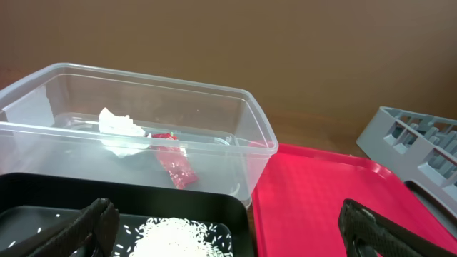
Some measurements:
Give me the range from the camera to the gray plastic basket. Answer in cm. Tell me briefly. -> Roughly 41.6 cm from the viewpoint.
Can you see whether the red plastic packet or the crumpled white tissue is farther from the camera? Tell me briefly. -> The crumpled white tissue lies farther out.
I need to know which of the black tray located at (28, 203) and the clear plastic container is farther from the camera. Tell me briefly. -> I think the clear plastic container.
